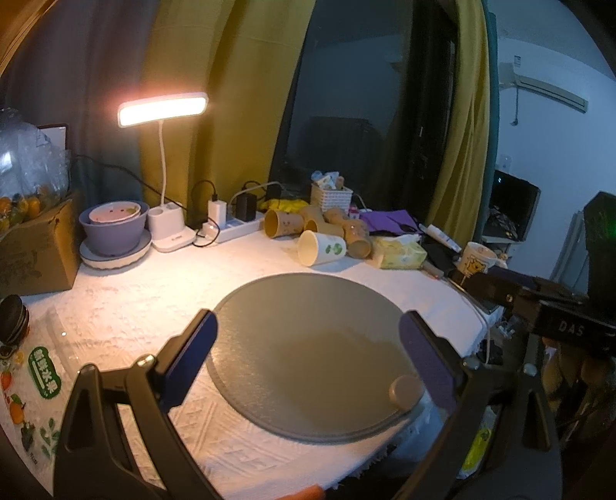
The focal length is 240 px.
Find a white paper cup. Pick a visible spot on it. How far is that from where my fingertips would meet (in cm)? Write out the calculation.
Where the fingertips would meet: at (305, 311), depth: about 13.1 cm
White paper cup: at (315, 247), depth: about 47.4 cm
Forward = object depth - fingertip depth = 47.4 - 13.1 = 34.3 cm
Right of the fingertips: about 1.9 cm
Down from the fingertips: about -4.0 cm
Distance = sqrt(forward^2 + right^2 + down^2) = sqrt(34.3^2 + 1.9^2 + (-4.0)^2) = 34.6 cm
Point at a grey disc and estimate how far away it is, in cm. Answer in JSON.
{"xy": [307, 356], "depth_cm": 28.0}
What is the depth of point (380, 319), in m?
0.365
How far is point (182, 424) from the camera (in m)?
0.163
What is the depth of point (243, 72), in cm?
40.8
